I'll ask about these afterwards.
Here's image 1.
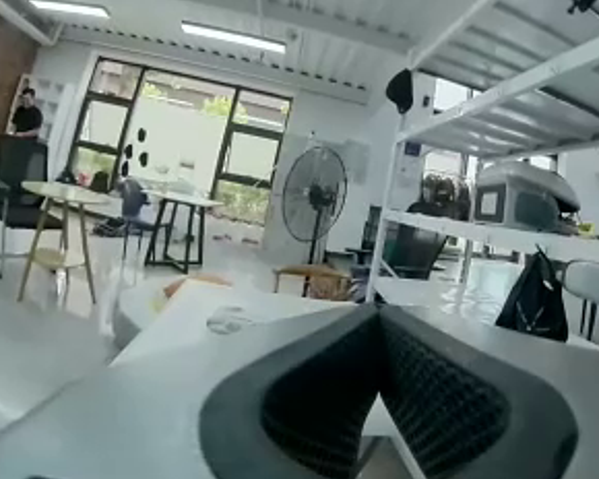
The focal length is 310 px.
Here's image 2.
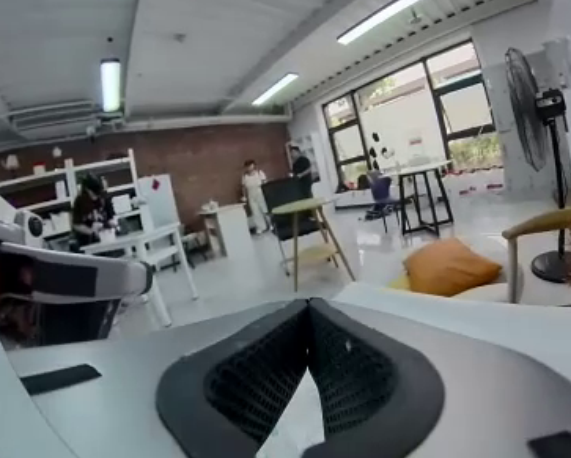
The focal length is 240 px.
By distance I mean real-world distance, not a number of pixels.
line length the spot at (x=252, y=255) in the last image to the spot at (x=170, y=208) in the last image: 1.68 m.
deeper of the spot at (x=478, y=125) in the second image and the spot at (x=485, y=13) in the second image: The spot at (x=478, y=125) in the second image.
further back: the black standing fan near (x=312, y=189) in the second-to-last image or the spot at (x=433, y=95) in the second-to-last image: The spot at (x=433, y=95) in the second-to-last image.
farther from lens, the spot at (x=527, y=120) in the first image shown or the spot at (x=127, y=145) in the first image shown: The spot at (x=127, y=145) in the first image shown.
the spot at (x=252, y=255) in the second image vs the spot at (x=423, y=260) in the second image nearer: The spot at (x=423, y=260) in the second image.
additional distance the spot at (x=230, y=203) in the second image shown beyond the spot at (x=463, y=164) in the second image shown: 1.85 m.
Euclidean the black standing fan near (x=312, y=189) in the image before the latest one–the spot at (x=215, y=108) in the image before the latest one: 3.20 m.
